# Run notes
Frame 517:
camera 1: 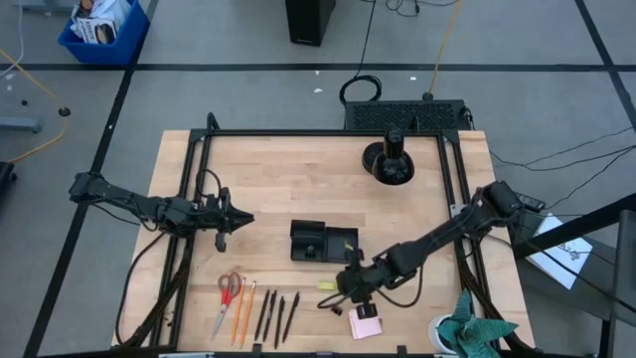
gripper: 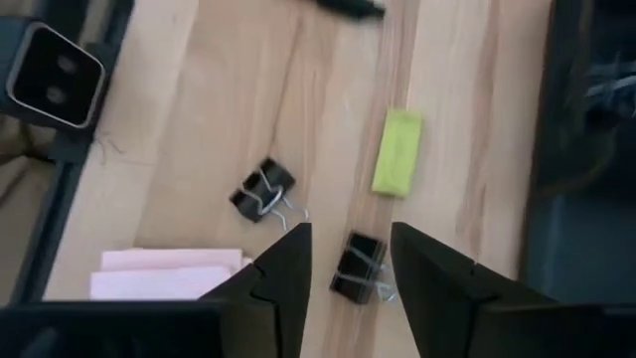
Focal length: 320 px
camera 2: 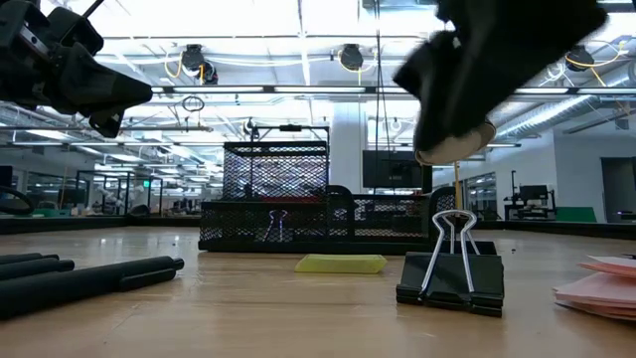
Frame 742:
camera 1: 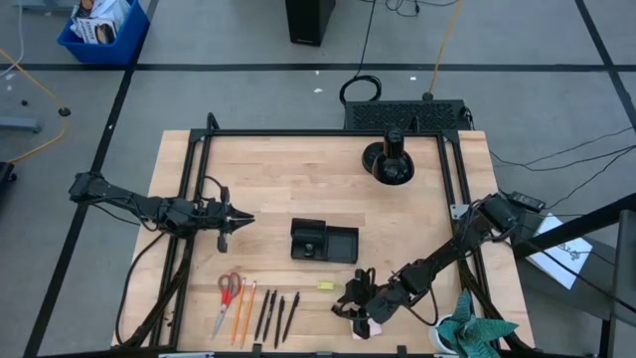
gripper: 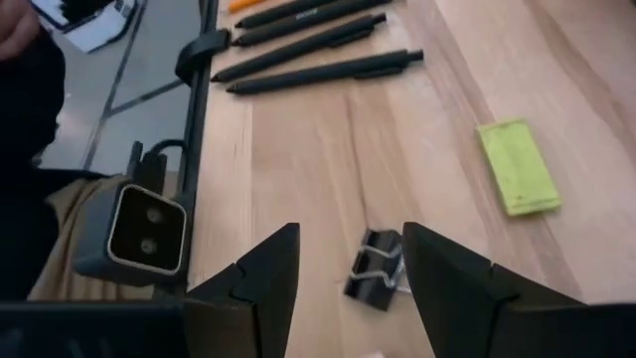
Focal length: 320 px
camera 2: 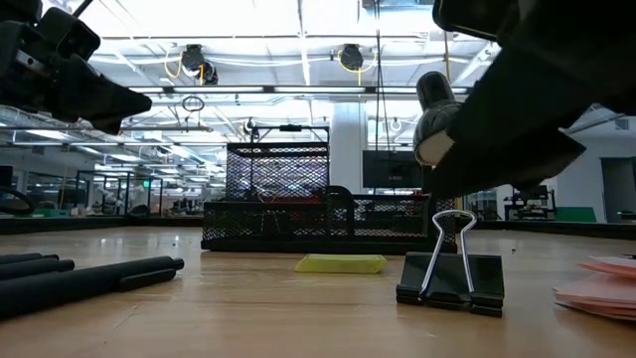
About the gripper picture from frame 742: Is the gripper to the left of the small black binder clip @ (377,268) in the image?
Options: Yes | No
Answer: Yes
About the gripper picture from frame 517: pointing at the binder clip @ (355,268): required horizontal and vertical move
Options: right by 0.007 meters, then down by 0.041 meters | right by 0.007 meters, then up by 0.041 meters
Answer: right by 0.007 meters, then down by 0.041 meters
